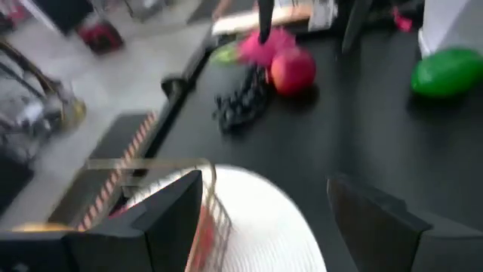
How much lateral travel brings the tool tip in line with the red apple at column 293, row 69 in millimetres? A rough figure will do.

74 millimetres to the right

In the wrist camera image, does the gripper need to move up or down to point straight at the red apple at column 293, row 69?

up

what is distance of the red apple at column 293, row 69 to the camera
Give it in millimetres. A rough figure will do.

around 423 millimetres

